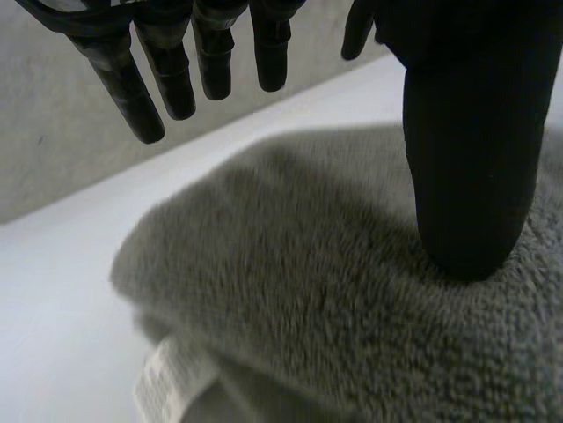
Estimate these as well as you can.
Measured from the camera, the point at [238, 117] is 707 millimetres away.
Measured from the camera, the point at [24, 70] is 528 millimetres away.
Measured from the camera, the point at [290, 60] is 724 millimetres away.
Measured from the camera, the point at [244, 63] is 684 millimetres away.
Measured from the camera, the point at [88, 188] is 608 millimetres away.
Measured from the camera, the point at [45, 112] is 556 millimetres away.
